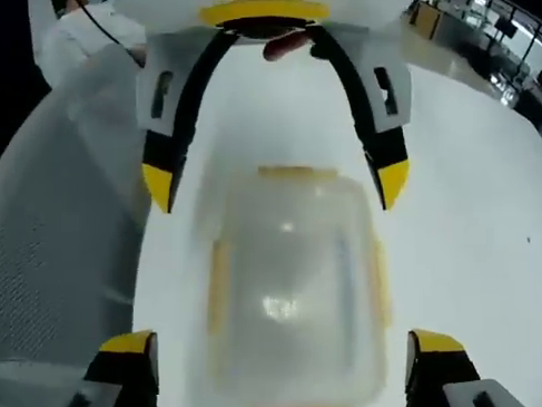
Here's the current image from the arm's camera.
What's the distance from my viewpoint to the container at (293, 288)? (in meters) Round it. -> 0.21
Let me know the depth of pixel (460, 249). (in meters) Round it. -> 0.22
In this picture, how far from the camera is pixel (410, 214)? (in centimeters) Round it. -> 24
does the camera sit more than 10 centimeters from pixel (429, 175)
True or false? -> true
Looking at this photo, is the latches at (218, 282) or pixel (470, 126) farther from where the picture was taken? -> pixel (470, 126)
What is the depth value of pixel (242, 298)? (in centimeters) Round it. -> 20
